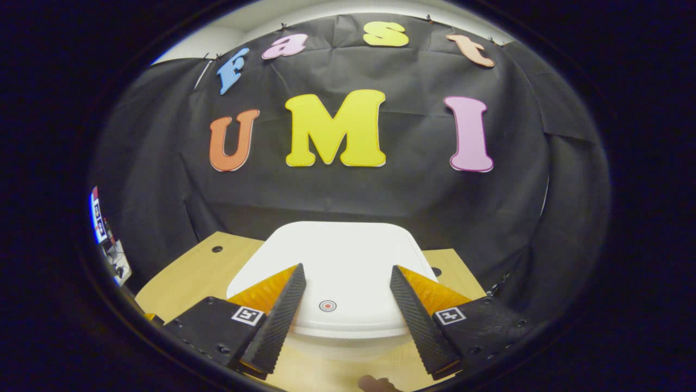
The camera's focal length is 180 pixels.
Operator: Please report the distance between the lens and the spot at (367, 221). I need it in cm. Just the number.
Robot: 60
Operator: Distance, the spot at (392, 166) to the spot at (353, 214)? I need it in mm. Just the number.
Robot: 227
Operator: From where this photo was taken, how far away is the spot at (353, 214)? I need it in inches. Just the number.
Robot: 24
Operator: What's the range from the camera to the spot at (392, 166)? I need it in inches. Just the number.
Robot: 21
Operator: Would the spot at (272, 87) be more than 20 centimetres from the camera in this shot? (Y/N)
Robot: Y.
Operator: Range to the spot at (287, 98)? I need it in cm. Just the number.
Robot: 50
